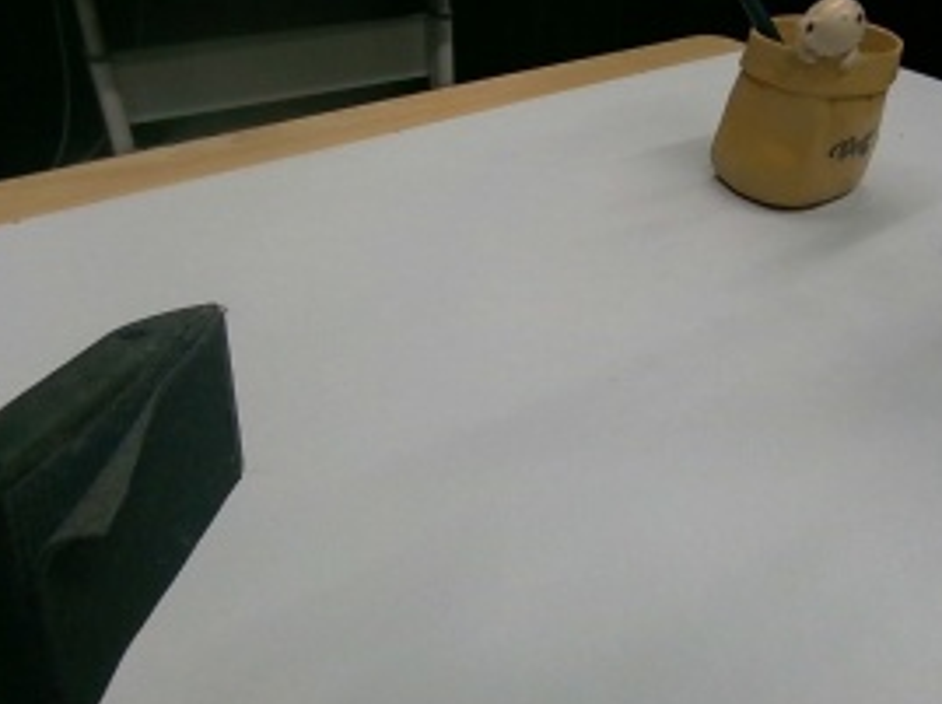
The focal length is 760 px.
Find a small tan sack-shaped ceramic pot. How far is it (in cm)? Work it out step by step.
Pixel: (800, 117)
Endpoints: (732, 85), (878, 134)
Apparent size = √((878 - 732)² + (134 - 85)²) = 154 px
Actual size ≈ 7.6 cm
Depth = focal length × actual size / apparent size = 760 × 7.6 / 154 = 37.5 cm
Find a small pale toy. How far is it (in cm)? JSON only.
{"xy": [831, 26], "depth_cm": 32.8}
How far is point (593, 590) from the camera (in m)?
0.20
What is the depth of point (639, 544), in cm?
21.7
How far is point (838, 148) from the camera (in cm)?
36.7
